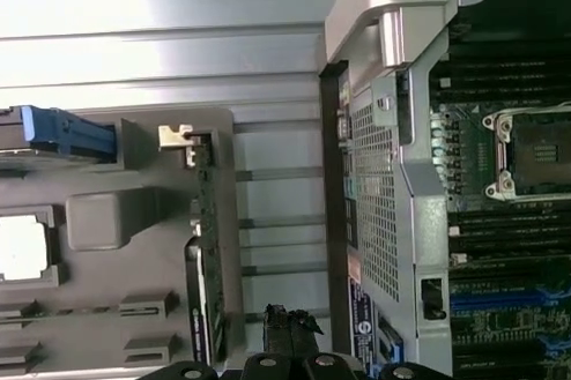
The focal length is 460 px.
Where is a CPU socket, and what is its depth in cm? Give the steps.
Location: (547, 144)
Edge pixels: (541, 107), (544, 198)
Span in pixels = √((544 - 541)² + (198 - 107)²) = 91 px
True span ≈ 7.4 cm
Depth = focal length · true span / span in pixels = 460 · 7.4 / 91 = 37.4 cm
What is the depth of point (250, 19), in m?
0.374
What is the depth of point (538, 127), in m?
0.363
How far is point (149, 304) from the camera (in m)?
0.350
